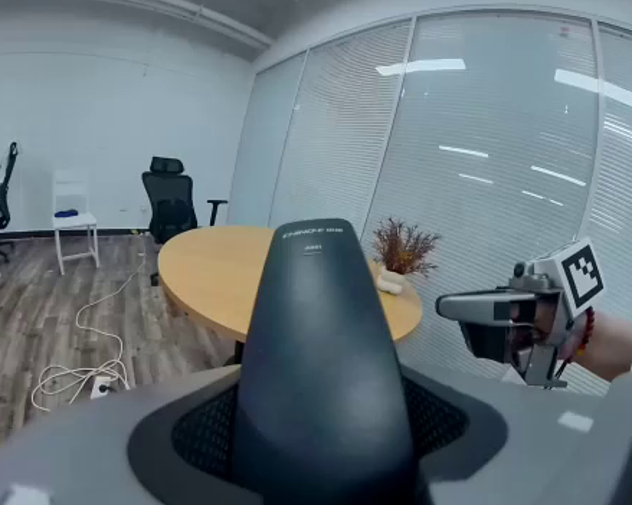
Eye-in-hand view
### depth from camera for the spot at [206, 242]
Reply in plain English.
Relative to the camera, the spot at [206, 242] sits at a depth of 0.79m.

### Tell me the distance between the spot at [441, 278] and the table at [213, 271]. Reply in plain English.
The spot at [441, 278] and the table at [213, 271] are 1.05m apart.

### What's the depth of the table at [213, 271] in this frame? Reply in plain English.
The distance from the camera to the table at [213, 271] is 0.59m.

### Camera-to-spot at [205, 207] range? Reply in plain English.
The camera is separated from the spot at [205, 207] by 2.81m.

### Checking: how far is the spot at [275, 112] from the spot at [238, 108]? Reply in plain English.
As the crow flies, the spot at [275, 112] to the spot at [238, 108] is 0.92m.

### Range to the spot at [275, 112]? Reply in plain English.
The z-distance from the camera to the spot at [275, 112] is 2.10m.

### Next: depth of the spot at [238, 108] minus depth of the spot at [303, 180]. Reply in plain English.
Taking the spot at [303, 180] as the reference, the spot at [238, 108] is farther away by 0.80m.

